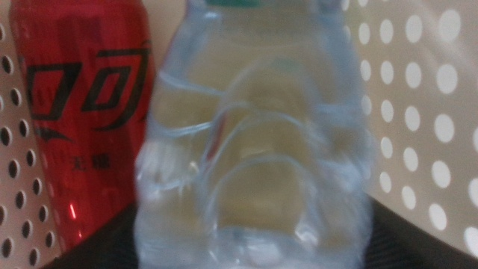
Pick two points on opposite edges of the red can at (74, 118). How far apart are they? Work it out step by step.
True size ≈ 5.6 cm
Edges: (34, 127), (148, 102)
Size in the image = √((148 − 34)² + (127 − 102)²) = 117 px
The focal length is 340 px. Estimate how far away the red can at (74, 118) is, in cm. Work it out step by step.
Distance = focal length × true size ÷ size in the image = 340 × 5.6 ÷ 117 = 16.3 cm
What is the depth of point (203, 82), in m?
0.21
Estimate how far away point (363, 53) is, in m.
0.21
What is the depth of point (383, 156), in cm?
22.1
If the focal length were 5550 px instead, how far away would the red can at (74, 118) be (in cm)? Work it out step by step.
Distance = focal length × true size ÷ size in the image = 5550 × 5.6 ÷ 117 = 265.6 cm
